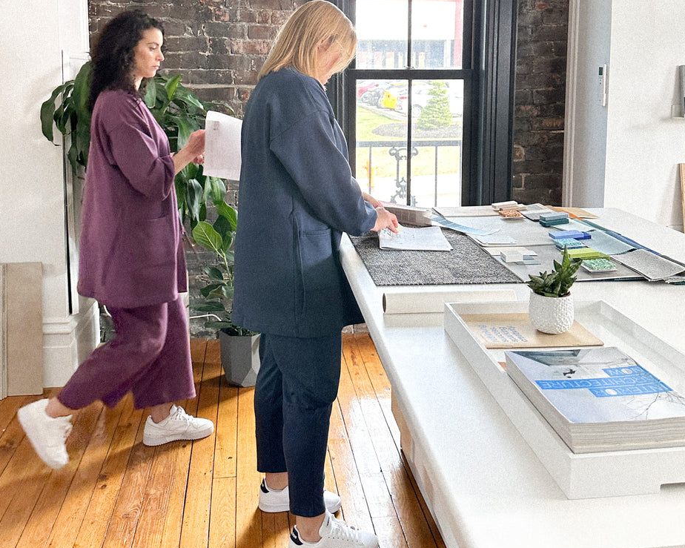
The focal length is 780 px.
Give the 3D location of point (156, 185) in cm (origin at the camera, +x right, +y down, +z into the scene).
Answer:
(-65, -31, 274)

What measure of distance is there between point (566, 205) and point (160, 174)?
2.43 meters

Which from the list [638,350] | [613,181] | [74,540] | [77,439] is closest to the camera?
[638,350]

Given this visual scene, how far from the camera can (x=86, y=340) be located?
12.7 feet

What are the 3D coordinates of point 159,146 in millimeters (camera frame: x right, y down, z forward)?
(-671, -468, 2868)

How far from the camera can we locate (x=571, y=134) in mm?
4267

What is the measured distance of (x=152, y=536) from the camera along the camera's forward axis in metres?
2.39

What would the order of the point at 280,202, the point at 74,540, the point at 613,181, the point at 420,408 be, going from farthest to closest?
the point at 613,181
the point at 74,540
the point at 280,202
the point at 420,408

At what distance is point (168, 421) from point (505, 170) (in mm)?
2344

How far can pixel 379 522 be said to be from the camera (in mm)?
2456

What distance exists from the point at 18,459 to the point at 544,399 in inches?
97.1

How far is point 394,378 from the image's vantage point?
1318 mm

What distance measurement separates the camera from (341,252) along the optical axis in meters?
2.14

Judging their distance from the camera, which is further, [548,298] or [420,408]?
[548,298]

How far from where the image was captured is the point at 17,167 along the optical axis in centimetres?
350

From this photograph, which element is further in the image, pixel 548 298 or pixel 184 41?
pixel 184 41

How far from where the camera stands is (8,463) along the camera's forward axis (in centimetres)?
289

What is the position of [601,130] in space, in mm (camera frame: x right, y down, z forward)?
(1311, -728, 3914)

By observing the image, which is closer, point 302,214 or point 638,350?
point 638,350

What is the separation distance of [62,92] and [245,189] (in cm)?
183

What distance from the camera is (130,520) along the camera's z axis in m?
2.49

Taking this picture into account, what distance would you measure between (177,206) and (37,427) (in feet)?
3.37

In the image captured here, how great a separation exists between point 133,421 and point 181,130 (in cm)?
126
